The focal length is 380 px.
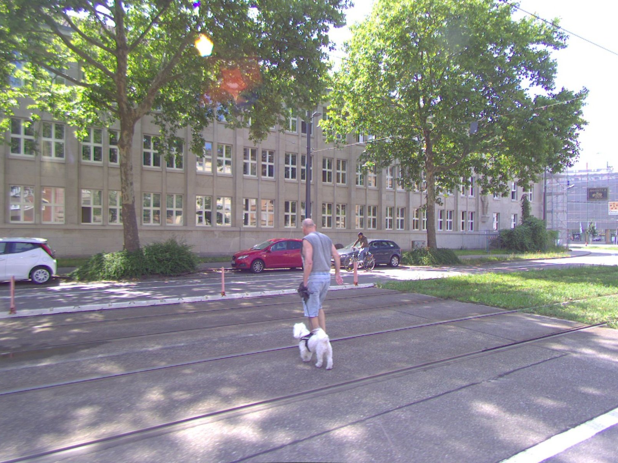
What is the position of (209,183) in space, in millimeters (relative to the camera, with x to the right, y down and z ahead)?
(-6750, -3095, 25667)

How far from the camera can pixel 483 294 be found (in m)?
8.52

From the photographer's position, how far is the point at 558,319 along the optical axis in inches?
255

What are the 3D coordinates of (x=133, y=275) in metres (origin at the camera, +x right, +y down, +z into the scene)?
(-6.27, 1.51, 13.43)

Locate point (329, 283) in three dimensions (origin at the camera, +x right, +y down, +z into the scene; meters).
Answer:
(0.26, 0.65, 4.92)

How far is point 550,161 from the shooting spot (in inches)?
968

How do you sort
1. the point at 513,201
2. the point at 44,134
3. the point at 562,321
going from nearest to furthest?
1. the point at 562,321
2. the point at 44,134
3. the point at 513,201

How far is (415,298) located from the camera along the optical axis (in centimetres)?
854

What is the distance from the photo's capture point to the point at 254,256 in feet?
52.7

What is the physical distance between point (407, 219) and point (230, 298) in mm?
28583

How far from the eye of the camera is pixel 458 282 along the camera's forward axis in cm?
1108

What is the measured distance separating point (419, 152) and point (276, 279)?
17.6 m

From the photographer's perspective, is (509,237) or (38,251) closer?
(38,251)

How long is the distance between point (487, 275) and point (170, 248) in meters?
11.6

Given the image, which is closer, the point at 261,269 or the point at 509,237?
the point at 261,269

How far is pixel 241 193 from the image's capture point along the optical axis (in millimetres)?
26871

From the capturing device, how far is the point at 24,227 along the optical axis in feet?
66.2

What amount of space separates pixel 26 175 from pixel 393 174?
2419 cm

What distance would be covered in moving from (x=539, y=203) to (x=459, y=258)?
95.6 feet

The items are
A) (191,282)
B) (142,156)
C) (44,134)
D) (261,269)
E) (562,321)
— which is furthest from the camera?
(142,156)

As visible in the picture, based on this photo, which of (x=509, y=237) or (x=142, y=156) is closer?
(x=142, y=156)

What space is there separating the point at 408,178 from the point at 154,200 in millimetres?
19871

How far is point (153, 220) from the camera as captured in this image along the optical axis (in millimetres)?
24018
